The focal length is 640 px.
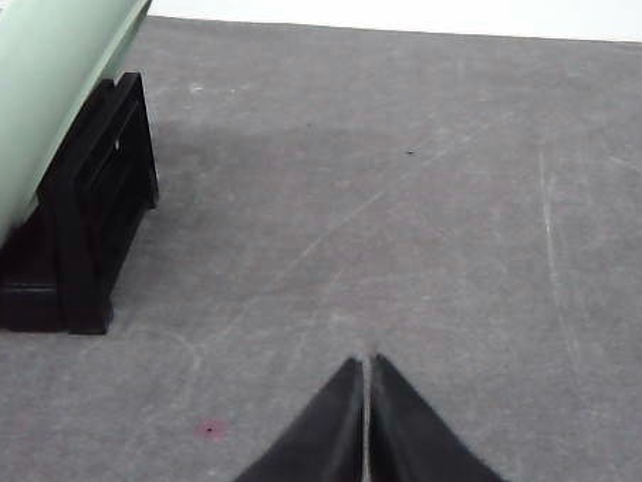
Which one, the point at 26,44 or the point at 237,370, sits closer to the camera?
the point at 26,44

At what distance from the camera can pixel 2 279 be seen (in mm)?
288

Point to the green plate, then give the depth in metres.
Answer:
(33,98), 0.214 metres

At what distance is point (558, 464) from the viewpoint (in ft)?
0.795

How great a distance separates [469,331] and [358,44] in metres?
0.419

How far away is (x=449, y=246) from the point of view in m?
0.357

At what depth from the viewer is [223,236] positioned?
361 millimetres

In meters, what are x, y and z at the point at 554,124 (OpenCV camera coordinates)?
(0.185, -0.093, 0.498)

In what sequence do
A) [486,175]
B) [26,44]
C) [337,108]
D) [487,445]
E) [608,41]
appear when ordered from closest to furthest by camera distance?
[26,44] < [487,445] < [486,175] < [337,108] < [608,41]

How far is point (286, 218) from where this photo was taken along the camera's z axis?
377 mm

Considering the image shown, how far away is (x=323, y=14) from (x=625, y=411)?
0.532 meters

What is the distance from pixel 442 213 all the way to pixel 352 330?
0.118 metres

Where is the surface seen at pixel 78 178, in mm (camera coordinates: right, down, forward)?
(-96, -25, 264)

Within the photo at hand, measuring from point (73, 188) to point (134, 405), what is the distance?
8.9cm

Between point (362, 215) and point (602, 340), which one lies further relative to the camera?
point (362, 215)

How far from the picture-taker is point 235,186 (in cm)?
40.5

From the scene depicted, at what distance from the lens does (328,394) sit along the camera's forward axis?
0.105 metres

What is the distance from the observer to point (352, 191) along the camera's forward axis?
404 millimetres
